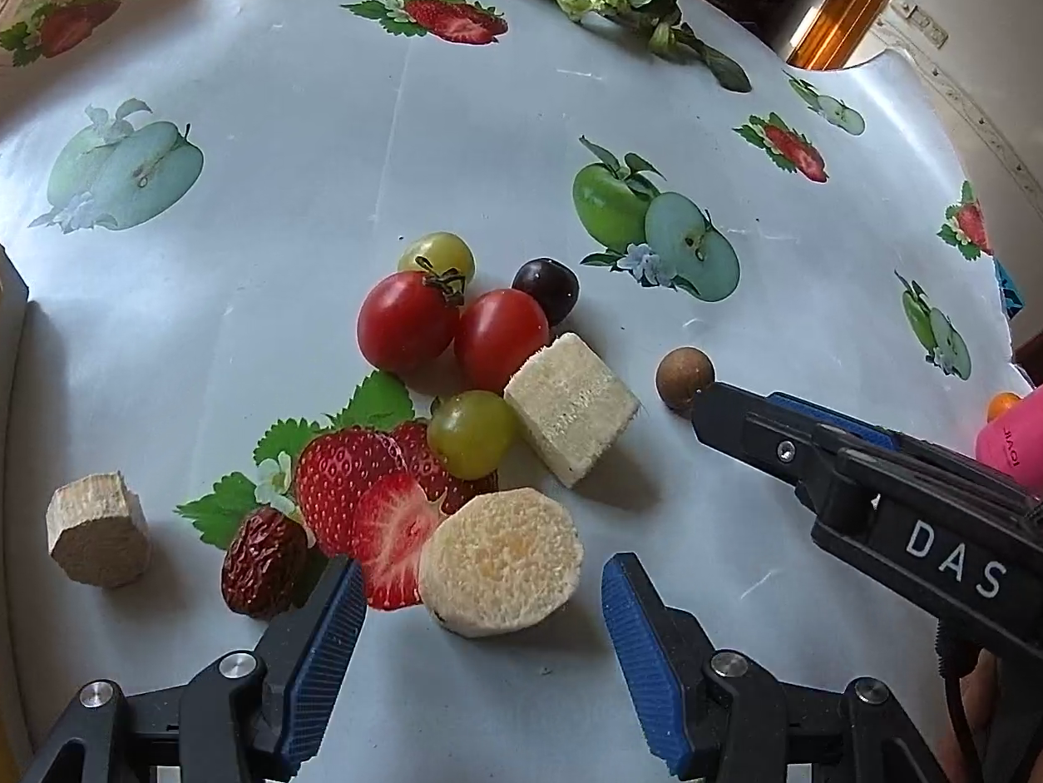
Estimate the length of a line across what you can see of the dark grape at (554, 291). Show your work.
Actual size ≈ 2.2 cm
Endpoints: (526, 262), (572, 309)
Size in the image = √((572 - 526)² + (309 - 262)²) = 66 px
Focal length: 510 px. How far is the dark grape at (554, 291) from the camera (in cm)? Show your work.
Depth = focal length × actual size / size in the image = 510 × 2.2 / 66 = 17.0 cm
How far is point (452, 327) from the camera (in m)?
0.15
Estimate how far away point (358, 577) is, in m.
0.12
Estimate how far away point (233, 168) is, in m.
0.17
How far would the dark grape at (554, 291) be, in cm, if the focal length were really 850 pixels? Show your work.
Depth = focal length × actual size / size in the image = 850 × 2.2 / 66 = 28.3 cm
